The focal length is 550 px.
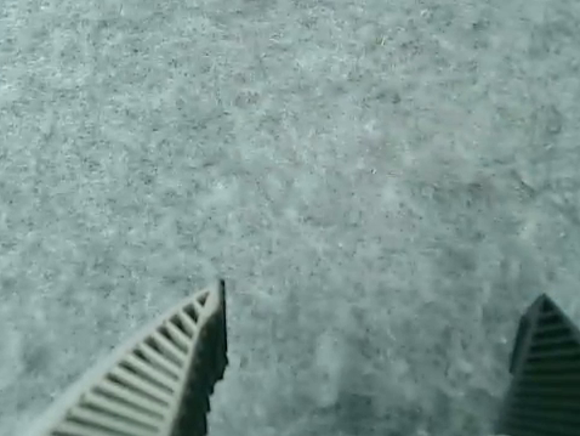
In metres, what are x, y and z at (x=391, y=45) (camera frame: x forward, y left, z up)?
(0.187, -0.034, 0.059)

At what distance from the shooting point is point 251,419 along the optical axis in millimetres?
149

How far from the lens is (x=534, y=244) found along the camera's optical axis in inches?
6.54

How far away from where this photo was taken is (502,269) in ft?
0.536

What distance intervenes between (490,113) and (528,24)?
0.132 ft

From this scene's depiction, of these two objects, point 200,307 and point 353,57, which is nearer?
point 200,307

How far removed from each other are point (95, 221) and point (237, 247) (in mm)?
43

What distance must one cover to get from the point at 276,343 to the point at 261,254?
1.00 inches

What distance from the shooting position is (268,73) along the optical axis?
180 mm

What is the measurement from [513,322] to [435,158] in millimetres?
53

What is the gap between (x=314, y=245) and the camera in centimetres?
16.3

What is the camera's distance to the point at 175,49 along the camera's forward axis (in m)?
0.182

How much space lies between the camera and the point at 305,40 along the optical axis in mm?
185

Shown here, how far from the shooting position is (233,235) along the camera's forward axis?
0.162 meters

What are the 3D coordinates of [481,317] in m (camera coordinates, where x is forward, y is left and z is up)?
(0.159, -0.054, -0.028)

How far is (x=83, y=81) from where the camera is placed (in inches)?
6.96

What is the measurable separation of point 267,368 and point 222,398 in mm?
14

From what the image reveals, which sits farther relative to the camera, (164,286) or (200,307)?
(164,286)

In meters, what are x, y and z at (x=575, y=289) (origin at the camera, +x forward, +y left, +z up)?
(0.162, -0.083, -0.021)

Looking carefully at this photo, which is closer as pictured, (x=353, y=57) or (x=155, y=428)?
(x=155, y=428)

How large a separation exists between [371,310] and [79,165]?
98mm
